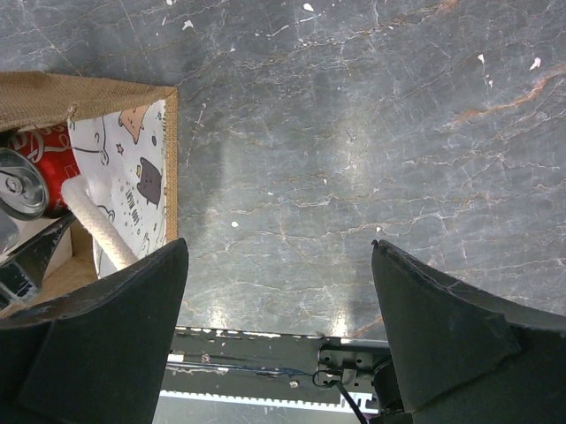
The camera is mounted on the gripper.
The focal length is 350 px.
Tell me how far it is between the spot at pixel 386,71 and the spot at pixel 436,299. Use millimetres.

approx. 279 mm

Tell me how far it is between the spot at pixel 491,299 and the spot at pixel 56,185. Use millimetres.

approx. 255 mm

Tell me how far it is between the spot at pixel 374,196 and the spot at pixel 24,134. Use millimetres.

approx. 301 mm

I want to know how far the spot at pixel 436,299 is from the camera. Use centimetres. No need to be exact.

approx. 9 cm

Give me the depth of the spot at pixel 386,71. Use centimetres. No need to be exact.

approx. 32 cm

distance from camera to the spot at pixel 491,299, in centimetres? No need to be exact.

approx. 9 cm

